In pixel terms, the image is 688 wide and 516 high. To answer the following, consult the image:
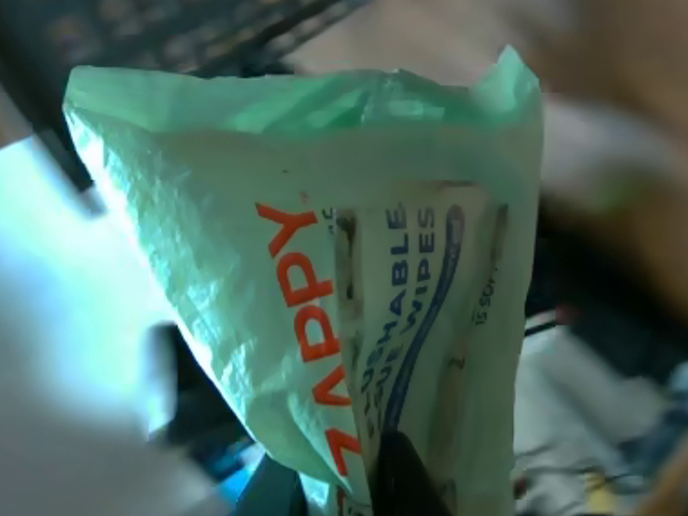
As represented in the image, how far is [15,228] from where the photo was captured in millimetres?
2389

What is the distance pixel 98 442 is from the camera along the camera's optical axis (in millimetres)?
3134

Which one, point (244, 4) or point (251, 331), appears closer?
point (251, 331)

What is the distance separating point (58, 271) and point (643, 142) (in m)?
2.656

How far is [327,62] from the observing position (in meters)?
0.629

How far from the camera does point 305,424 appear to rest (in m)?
0.074

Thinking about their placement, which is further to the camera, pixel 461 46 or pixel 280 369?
pixel 461 46

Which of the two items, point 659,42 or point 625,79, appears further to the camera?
point 625,79

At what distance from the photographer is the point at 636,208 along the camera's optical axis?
1.133ft

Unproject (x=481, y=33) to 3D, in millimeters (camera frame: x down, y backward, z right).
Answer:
(-148, -383, 91)

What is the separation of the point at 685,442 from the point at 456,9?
0.324 m

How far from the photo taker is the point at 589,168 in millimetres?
362

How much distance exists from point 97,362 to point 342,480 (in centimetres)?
309.6

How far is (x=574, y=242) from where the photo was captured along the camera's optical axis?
414 mm

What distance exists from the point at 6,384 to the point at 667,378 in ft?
9.804

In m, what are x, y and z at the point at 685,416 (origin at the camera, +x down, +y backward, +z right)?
(0.100, -0.368, 0.214)

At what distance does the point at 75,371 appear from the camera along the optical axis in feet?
9.373

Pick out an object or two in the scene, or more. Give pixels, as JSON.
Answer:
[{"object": "packet", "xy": [336, 246]}]
